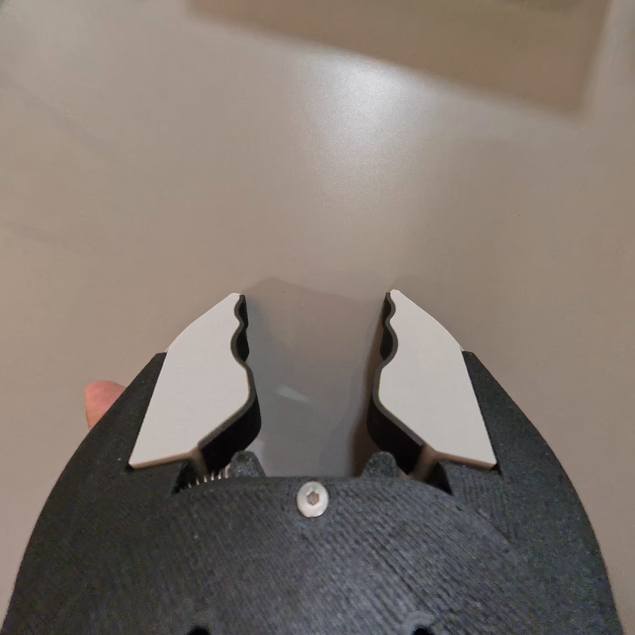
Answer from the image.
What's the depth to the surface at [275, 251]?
14.8 cm.

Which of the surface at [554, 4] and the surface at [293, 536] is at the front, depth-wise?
The surface at [293, 536].

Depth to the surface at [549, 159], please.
15.4 cm.

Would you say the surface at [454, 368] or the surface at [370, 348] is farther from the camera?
The surface at [370, 348].

